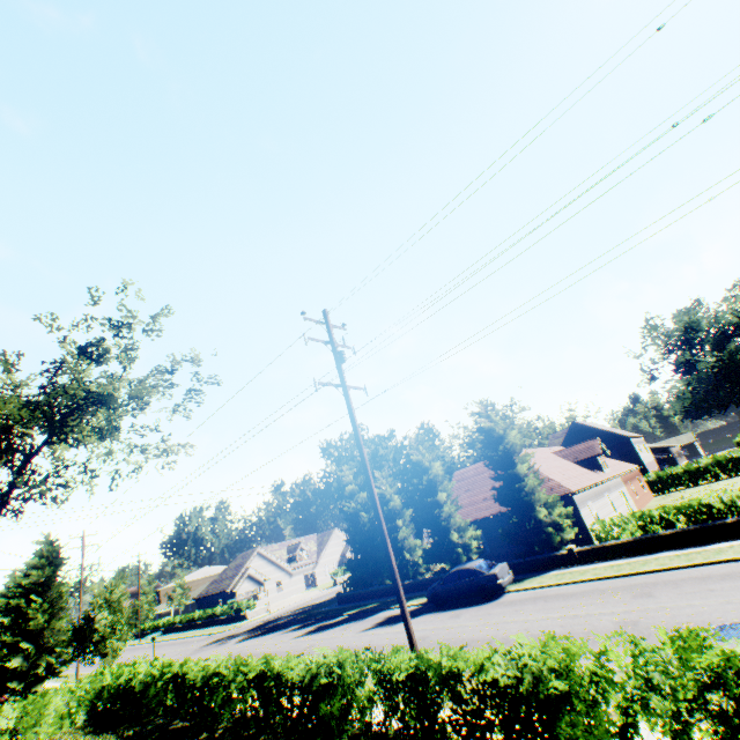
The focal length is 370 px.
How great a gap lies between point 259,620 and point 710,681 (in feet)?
138

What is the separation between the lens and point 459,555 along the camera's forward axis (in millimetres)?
24844

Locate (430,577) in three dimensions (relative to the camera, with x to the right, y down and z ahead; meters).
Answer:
(4.21, 14.40, 25.67)

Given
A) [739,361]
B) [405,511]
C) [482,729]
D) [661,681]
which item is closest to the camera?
[661,681]

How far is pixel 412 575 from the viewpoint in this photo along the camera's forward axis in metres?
28.1

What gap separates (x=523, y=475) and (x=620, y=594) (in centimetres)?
1045

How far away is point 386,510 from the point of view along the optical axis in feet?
97.9

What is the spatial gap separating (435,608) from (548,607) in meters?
7.40

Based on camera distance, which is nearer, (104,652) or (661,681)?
(661,681)

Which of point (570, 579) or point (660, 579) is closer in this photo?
point (660, 579)

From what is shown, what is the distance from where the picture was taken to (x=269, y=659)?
11.0 m

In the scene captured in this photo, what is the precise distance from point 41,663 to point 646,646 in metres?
41.9

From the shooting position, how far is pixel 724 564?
13.4m

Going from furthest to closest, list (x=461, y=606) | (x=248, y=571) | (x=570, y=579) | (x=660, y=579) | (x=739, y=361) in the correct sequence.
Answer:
(x=739, y=361) → (x=248, y=571) → (x=461, y=606) → (x=570, y=579) → (x=660, y=579)

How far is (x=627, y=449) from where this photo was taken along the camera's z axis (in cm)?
4766

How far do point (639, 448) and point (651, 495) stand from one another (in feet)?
36.2

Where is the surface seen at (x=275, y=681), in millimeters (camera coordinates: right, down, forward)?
(-2632, 8705, 10336)

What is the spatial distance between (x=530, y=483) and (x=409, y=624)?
15.5 meters

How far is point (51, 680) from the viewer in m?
38.8

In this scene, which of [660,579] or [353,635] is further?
[353,635]

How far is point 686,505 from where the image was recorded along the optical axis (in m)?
17.6

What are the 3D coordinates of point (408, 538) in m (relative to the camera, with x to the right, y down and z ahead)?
(3.07, 13.33, 29.31)

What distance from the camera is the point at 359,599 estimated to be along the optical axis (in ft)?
97.9
